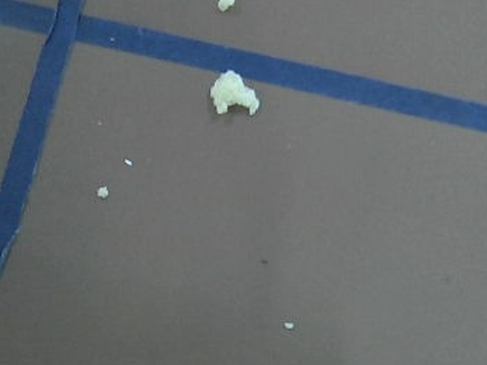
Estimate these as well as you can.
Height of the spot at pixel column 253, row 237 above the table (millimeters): 0
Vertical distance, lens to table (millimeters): 207
